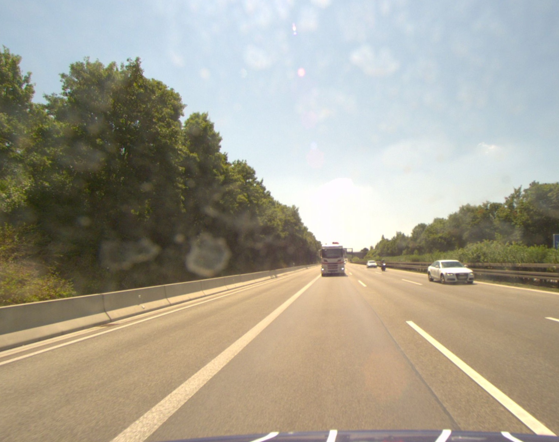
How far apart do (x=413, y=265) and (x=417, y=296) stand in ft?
94.0

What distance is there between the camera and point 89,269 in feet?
53.7

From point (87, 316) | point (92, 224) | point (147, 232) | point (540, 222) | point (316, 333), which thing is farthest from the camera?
point (540, 222)

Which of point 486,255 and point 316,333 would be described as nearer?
point 316,333

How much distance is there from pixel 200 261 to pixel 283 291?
37.1 ft

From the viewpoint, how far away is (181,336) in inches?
326

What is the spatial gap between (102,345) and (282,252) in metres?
61.1

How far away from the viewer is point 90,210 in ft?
60.6

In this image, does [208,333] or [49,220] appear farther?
[49,220]

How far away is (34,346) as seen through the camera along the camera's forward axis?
7.83 meters

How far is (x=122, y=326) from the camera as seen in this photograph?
1029 centimetres

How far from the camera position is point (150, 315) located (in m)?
12.2

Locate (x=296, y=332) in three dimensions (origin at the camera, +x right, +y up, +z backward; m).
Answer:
(0.44, -2.67, -7.75)

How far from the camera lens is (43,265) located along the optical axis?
46.8ft

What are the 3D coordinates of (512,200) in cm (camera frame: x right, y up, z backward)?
(4379, 412, -5733)

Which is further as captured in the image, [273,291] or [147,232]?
[147,232]

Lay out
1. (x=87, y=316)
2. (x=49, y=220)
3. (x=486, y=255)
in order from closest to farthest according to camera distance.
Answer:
(x=87, y=316)
(x=49, y=220)
(x=486, y=255)

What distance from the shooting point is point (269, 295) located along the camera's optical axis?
1744cm

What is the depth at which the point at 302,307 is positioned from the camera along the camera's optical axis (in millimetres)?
12084

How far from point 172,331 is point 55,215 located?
11077 mm

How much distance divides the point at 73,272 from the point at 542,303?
18306 millimetres

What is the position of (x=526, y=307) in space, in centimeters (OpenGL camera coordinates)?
(791, -273, -934)

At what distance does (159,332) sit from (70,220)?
10.7 metres
